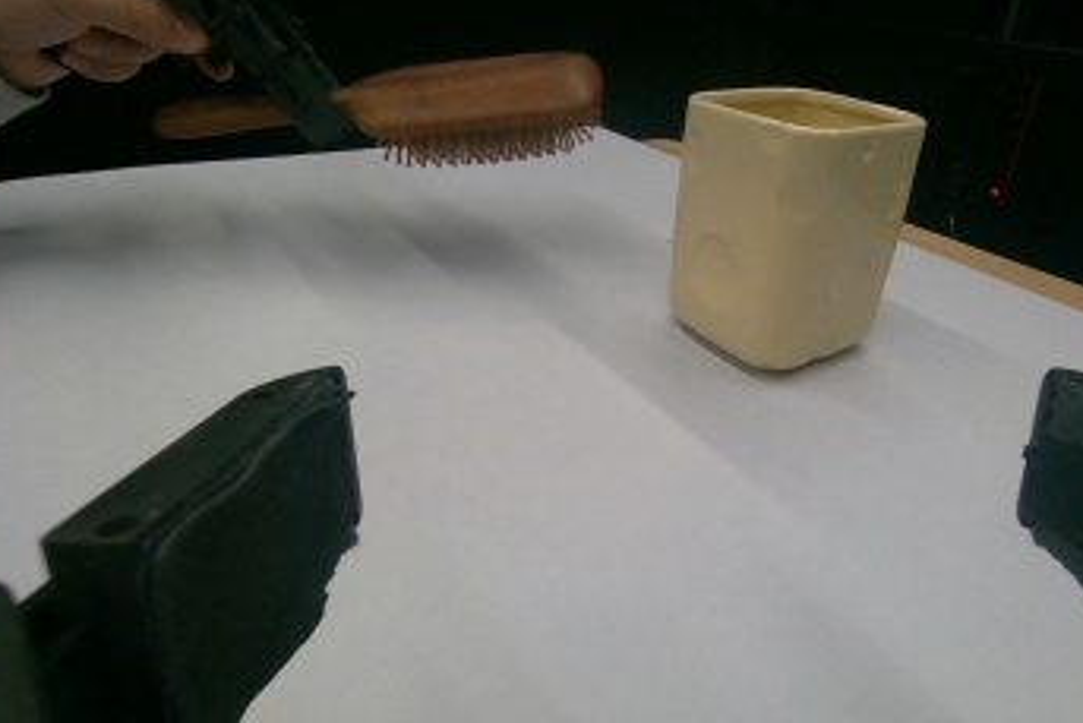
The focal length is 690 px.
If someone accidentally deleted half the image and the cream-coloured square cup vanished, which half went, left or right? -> right
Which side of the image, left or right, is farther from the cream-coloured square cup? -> left
